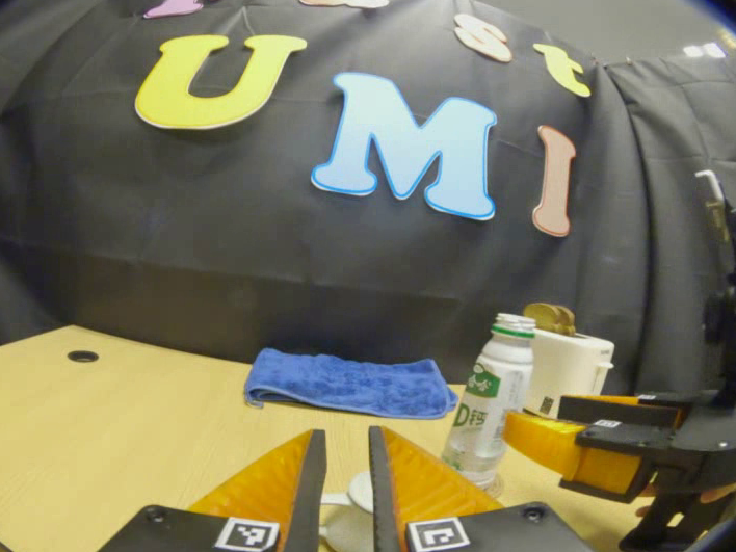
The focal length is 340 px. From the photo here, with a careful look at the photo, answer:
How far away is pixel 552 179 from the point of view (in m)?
0.724

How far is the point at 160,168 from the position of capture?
53.0 centimetres

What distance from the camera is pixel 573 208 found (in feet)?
2.415

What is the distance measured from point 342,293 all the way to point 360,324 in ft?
0.259

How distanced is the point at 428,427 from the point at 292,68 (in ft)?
2.823

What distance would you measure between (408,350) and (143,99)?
834 millimetres

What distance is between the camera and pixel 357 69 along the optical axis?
0.644 meters

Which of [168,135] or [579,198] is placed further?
[579,198]

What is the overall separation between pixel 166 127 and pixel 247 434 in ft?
2.106

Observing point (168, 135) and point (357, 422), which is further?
point (168, 135)

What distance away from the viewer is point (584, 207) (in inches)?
29.23

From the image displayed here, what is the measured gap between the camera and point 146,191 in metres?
0.524

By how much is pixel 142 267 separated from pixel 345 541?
0.612 metres

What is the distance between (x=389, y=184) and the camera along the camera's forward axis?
2.116 ft

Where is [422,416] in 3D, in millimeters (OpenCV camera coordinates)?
(91, 254, 486)

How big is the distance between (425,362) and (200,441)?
0.467 meters

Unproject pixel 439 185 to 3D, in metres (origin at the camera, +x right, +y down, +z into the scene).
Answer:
(0.149, -0.214, 0.659)

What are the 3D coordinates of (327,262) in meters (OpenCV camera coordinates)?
(-0.075, -0.029, 0.623)

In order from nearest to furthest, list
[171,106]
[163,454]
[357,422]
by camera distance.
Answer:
[163,454] → [357,422] → [171,106]

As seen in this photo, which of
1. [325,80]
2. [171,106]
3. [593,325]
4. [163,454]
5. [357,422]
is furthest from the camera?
[593,325]

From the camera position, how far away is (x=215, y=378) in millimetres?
503

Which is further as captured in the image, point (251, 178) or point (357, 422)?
point (251, 178)

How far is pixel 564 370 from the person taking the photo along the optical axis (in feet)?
1.564
